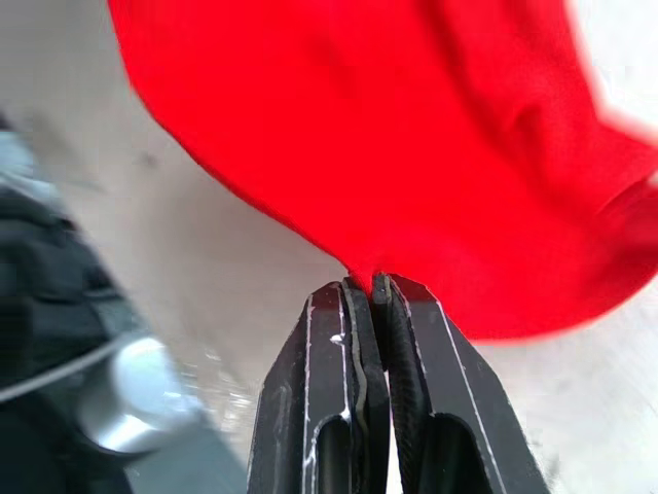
**Estimate the camera's range to the spot at pixel column 588, row 164. In m, please.**
Estimated at 0.174 m.

**Estimate the camera's range to the spot at pixel column 553, row 420. In m, please.**
Estimated at 0.172 m.

**Estimate the camera's range to the spot at pixel column 93, row 134. In m, please.**
Estimated at 0.228 m.

**Estimate the camera's range to the spot at pixel column 368, row 287. In m, please.**
Estimated at 0.088 m.

